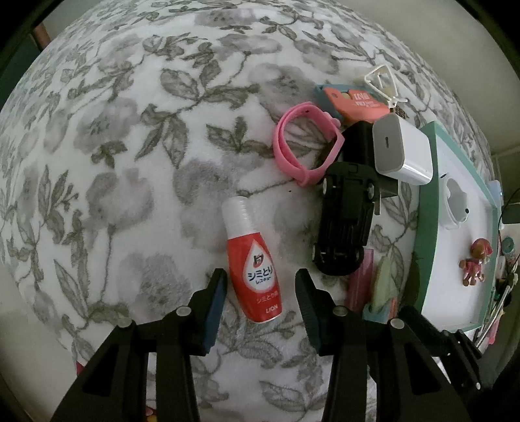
Prompt: To set a sponge in the same half of the image as the white clip, should the robot put it in the left or right half?
Response: right

Prompt: After trading the spots of the small red-and-white glue bottle near (252, 268) and the white clip, which way would the white clip have moved in the picture, left or right?
Response: left

